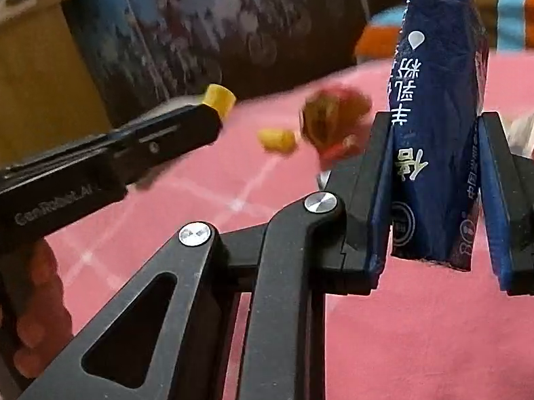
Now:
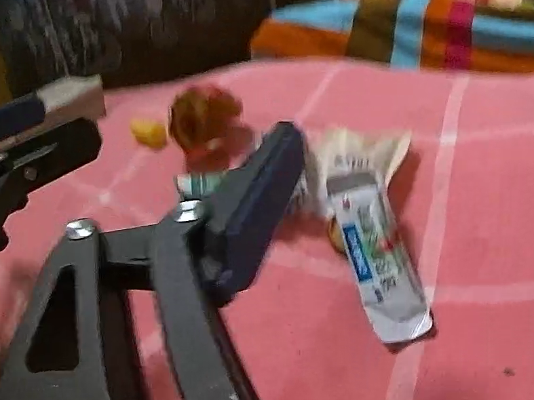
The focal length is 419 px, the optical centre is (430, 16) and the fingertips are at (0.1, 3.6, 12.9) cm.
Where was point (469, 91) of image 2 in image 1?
out of view
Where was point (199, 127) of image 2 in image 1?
[330, 128]
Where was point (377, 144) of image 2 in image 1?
[515, 122]
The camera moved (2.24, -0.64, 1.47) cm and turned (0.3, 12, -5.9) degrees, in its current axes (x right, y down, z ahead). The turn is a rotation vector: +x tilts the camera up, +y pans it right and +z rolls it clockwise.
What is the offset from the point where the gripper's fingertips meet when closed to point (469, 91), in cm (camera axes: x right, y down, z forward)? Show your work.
Same point in image 1: out of view, so can't triangulate
Estimated depth ≈ 29.7 cm
Right of the camera = (x − centre x) × depth ÷ focal length = (469 − 430) × 29.7 ÷ 419 = 2.8 cm
Down from the camera = (y − centre y) × depth ÷ focal length = (91 − 16) × 29.7 ÷ 419 = 5.3 cm
Offset = (right, down, depth) − fingertips = (2.8, 5.3, 29.7) − (0.1, 3.6, 12.9) = (2.7, 1.7, 16.8) cm
Between the fingers? no
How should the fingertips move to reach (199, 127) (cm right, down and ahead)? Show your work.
Same point in image 1: (330, 128)
Lens distortion: too large to triangulate
Estimated depth ≈ 24.7 cm
Right of the camera ≈ -15.7 cm
Down from the camera ≈ 7.6 cm
Offset = (right, down, depth) − fingertips = (-15.7, 7.6, 24.7) − (0.1, 3.6, 12.9) = (-15.8, 4.0, 11.8) cm
Between the fingers? no
